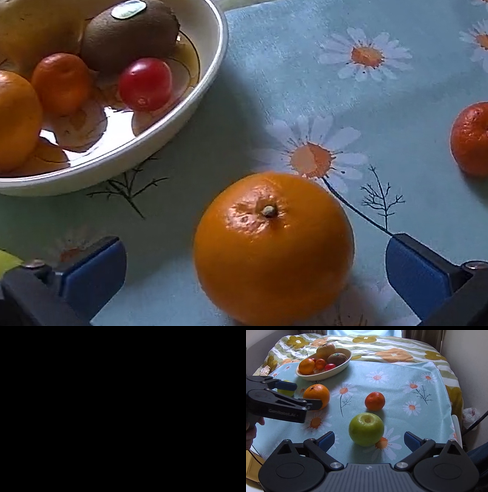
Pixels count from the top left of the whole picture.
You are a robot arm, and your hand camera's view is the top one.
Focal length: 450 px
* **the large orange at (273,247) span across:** 5.8 cm
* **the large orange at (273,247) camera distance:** 14.7 cm
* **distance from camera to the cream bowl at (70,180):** 19.0 cm
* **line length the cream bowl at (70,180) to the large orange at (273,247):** 10.1 cm
